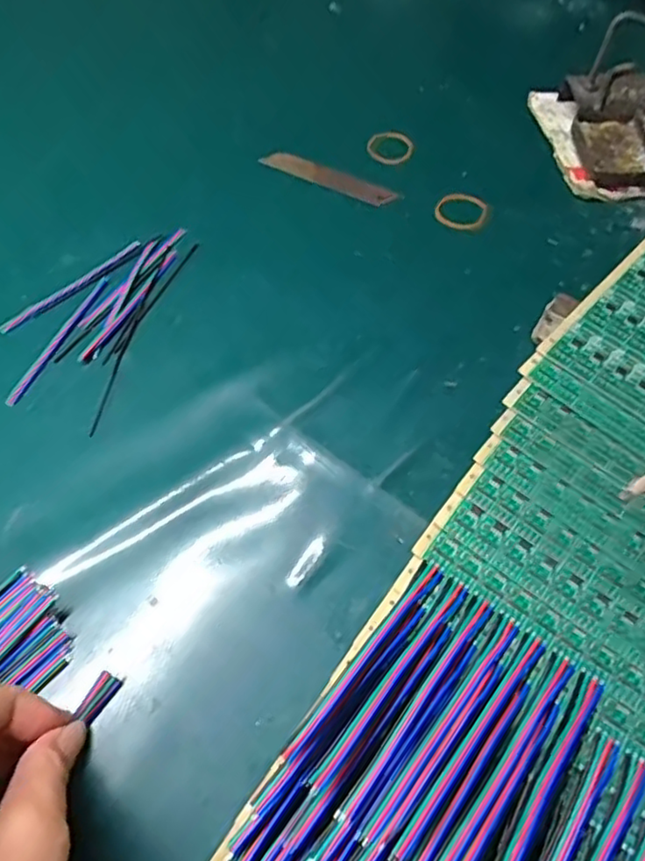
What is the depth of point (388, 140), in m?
0.451
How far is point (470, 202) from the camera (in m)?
0.418
